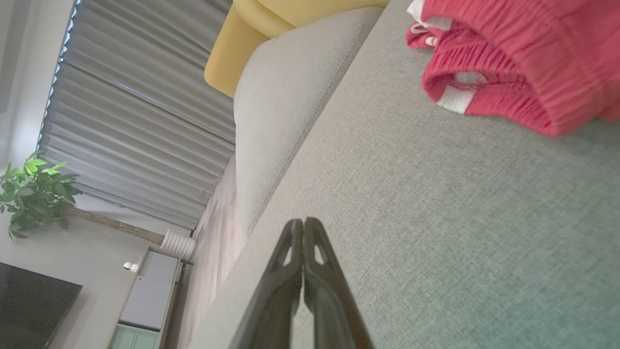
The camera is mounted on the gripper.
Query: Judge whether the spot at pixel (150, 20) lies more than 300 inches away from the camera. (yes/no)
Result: No.
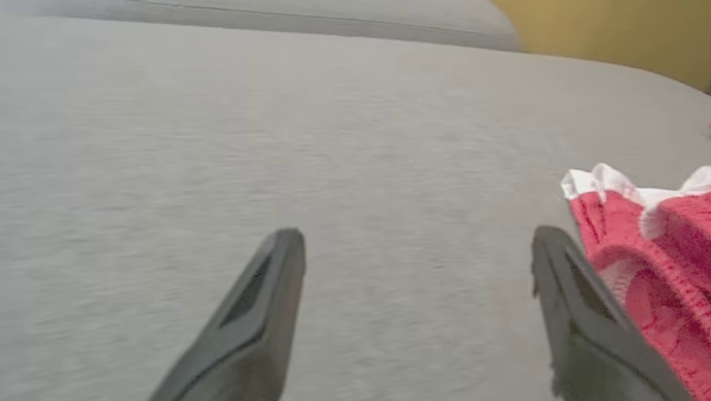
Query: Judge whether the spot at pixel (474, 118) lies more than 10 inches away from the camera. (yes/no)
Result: Yes.
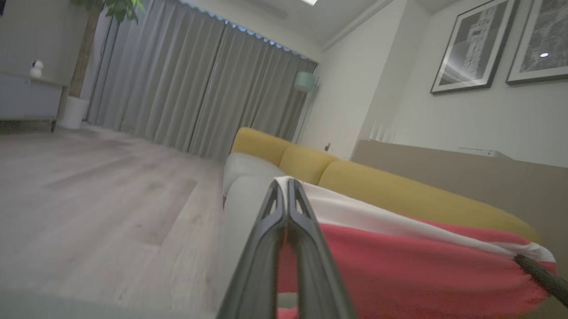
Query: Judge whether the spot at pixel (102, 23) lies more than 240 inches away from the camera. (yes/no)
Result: No.
